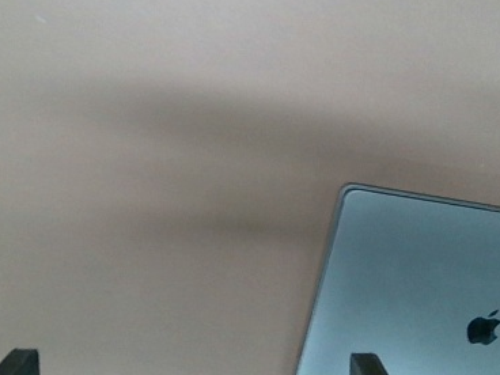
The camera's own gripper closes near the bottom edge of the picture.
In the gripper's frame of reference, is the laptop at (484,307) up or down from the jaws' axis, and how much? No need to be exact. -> 0.09 m down
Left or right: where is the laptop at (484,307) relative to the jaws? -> Right
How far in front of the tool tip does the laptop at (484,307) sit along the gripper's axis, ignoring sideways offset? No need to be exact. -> 0.30 m
